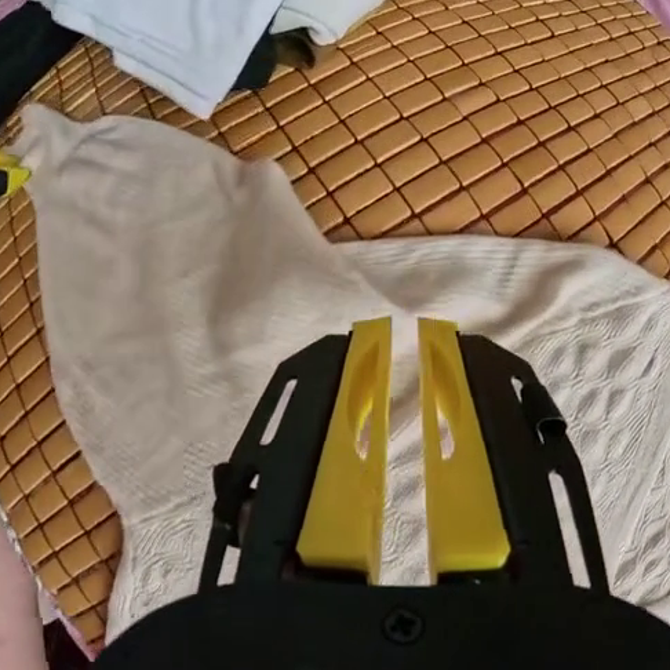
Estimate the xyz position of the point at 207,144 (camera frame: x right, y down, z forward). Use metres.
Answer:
(-0.110, -0.154, 0.292)

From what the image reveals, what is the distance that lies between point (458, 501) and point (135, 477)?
0.256 metres

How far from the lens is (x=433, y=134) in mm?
280

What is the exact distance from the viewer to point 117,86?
1.038 ft

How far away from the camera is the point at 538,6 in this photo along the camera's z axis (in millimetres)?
299

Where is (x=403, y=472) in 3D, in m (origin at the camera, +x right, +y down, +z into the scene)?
(0.041, 0.088, 0.235)

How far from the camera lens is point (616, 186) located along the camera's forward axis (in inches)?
10.23

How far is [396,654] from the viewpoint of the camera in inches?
1.63

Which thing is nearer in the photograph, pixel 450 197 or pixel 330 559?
pixel 330 559

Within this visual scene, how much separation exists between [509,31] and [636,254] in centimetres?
26.4

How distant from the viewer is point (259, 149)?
0.288m

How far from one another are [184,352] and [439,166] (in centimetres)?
23.3

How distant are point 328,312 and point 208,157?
0.166 m

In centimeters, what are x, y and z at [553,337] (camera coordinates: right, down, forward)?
(15.2, 0.3, 24.2)

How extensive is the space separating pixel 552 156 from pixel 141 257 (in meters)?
0.343

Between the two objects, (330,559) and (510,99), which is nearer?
(330,559)

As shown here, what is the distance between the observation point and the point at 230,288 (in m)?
0.270

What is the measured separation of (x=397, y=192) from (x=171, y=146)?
7.70 inches

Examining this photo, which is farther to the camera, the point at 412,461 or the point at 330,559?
the point at 412,461

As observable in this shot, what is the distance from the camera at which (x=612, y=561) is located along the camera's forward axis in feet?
0.702

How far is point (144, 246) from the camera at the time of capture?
0.283m
